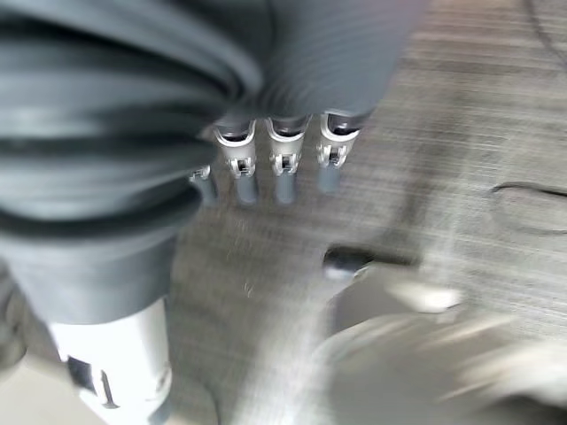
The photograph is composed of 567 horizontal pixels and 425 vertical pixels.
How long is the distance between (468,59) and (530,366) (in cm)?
64.5

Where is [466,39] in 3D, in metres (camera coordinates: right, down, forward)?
(0.408, -0.392, 0.580)

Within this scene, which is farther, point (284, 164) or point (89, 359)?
point (284, 164)

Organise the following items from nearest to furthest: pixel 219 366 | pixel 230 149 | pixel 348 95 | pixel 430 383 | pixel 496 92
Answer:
pixel 348 95
pixel 230 149
pixel 430 383
pixel 496 92
pixel 219 366

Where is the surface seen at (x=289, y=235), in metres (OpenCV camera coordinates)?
(0.046, 0.023, 0.682)

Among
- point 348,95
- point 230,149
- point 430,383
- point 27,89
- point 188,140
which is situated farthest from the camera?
point 430,383

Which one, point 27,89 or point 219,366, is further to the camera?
point 219,366

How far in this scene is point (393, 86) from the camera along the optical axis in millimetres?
616

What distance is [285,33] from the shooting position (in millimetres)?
63

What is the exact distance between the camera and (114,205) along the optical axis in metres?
0.051

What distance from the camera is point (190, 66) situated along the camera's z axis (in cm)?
5.1

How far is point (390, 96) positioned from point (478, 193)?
0.280 meters

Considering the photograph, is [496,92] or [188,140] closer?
[188,140]

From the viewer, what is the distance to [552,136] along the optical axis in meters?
0.550

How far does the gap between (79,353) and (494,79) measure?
2.584 feet

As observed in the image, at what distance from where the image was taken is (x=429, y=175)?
0.606 m

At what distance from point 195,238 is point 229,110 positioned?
0.698m

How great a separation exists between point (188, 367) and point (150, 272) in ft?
2.685

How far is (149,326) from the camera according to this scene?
0.068 metres

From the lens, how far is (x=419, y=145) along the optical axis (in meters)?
0.608

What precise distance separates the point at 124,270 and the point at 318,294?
651 mm

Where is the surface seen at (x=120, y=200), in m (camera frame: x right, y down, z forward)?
(-0.028, -0.005, 0.052)

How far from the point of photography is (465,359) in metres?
0.196
